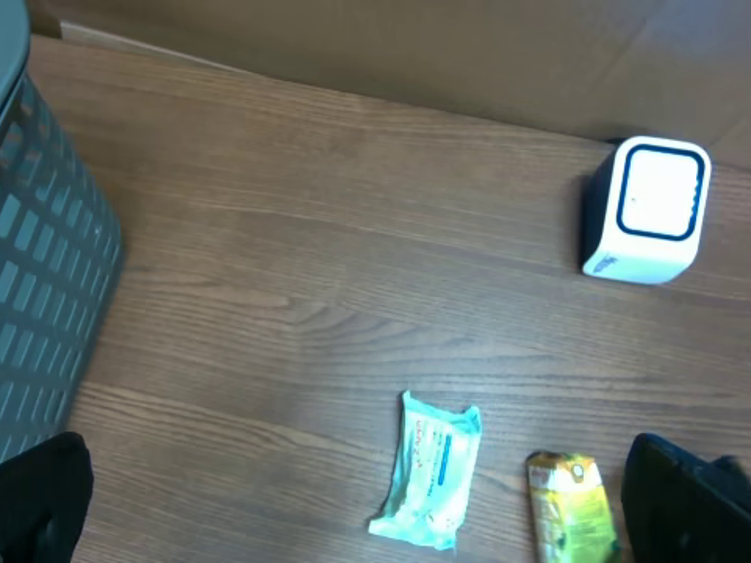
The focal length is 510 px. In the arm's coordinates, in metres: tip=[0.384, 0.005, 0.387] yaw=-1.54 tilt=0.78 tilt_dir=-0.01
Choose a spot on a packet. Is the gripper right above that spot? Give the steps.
Packet: at (420, 518)
Going straight down, the gripper lands at: (329, 455)
Gap right in the picture ≈ 0.077 m
Gap up in the picture ≈ -0.050 m
Picture right, in the arm's axes = (cos(yaw), sin(yaw)) = (cos(-1.54), sin(-1.54)) = (0.031, -1.000)
Picture up, in the arm's axes = (-sin(yaw), cos(yaw)) = (1.000, 0.031)
Move = gap right × picture right + gap up × picture up = 0.077 × (0.031, -1.000) + (-0.050) × (1.000, 0.031) = (-0.048, -0.079) m
Goal = tip + move = (0.384, 0.005) + (-0.048, -0.079) = (0.336, -0.074) m
Length of the move = √((-0.048)² + (-0.079)²) = 0.092 m
Lined up (within 0.02 m)? 0.092 ≥ 0.02, so no
